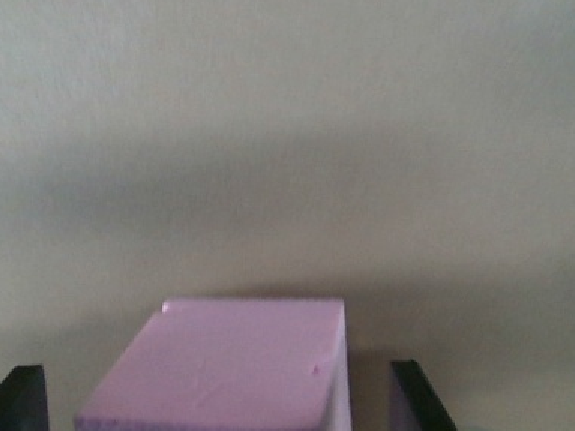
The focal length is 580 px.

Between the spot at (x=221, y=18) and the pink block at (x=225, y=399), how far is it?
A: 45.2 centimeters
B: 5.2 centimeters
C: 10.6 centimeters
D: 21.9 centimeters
C
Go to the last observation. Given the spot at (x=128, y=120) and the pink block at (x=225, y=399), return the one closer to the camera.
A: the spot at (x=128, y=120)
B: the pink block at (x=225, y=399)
B
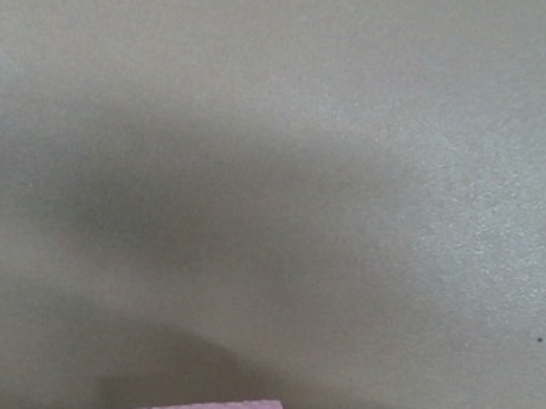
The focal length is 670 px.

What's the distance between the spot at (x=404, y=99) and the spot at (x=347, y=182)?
2.9 centimeters.
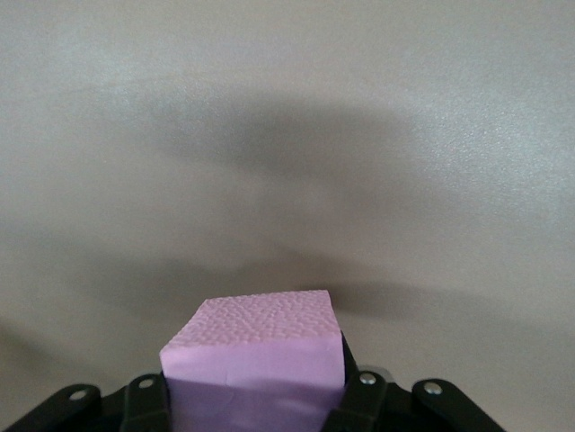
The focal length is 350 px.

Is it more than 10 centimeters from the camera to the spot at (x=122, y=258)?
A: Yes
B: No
A
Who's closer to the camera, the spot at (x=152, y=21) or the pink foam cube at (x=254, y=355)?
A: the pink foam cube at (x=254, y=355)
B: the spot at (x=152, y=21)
A
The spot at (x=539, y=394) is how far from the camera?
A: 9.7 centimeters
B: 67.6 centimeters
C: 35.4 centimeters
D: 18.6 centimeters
D
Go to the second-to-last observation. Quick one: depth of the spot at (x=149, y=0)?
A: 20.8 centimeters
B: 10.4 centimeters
A
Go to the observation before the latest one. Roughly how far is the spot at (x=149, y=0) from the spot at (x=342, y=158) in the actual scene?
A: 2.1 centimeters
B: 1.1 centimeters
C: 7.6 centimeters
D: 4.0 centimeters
C
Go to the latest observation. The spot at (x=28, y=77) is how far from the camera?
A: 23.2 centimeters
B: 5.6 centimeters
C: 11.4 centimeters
A
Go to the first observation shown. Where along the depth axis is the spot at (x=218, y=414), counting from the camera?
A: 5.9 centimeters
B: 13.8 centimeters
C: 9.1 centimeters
B
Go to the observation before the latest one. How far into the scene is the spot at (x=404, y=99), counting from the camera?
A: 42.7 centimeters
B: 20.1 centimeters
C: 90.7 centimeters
B
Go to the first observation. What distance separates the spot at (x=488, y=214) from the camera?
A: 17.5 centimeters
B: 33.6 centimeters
A
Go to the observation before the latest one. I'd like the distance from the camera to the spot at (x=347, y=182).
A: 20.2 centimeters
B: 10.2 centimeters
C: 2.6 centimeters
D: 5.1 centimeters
A
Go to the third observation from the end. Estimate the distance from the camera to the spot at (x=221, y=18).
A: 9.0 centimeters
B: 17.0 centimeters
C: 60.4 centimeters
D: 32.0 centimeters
B
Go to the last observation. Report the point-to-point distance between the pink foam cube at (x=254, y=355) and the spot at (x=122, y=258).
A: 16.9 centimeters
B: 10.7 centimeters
A
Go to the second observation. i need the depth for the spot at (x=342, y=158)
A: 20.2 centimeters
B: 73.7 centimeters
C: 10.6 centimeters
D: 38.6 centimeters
A
